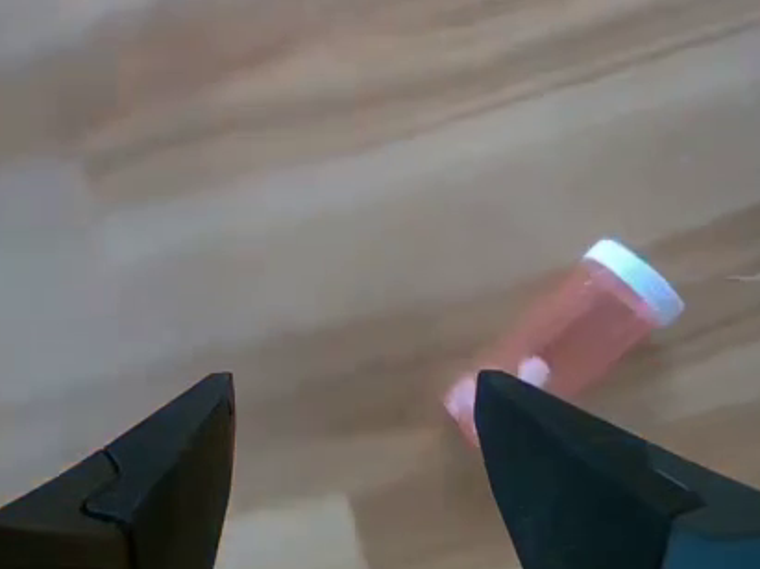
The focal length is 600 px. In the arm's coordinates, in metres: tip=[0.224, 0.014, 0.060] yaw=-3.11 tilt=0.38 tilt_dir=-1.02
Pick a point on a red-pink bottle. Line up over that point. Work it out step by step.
Red-pink bottle: pixel (559, 344)
Where the gripper would land: (391, 344)
Offset right in the image ~ 0.048 m
Offset up in the image ~ 0.000 m
Image right, in the arm's axes = (cos(yaw), sin(yaw)) = (cos(-3.11), sin(-3.11)) = (-1.000, -0.032)
Image up, in the arm's axes = (-sin(yaw), cos(yaw)) = (0.032, -1.000)
Move = offset right * image right + offset up * image up = 0.048 * (-1.000, -0.032) + 0.000 * (0.032, -1.000) = (-0.048, -0.002) m
Goal = tip + move = (0.224, 0.014) + (-0.048, -0.002) = (0.176, 0.012) m
Length of the move = sqrt((-0.048)**2 + (-0.002)**2) = 0.048 m
Lined up before moving (within 0.02 m)? 0.048 >= 0.02, so no
